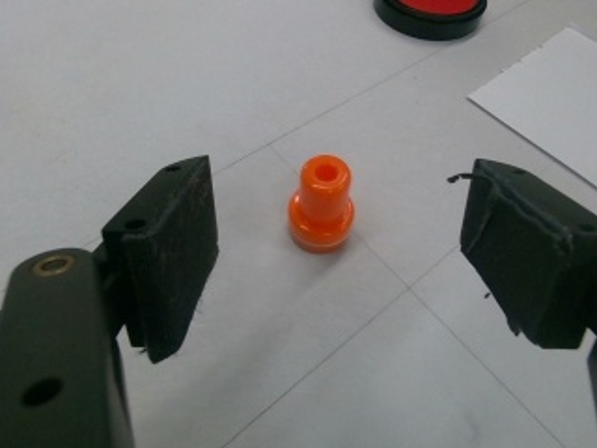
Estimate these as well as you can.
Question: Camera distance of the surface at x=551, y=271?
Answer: 73 mm

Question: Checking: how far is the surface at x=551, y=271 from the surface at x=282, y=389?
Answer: 89 mm

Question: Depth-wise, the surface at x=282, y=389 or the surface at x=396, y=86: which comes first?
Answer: the surface at x=282, y=389

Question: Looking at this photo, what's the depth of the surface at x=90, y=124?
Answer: 187 mm

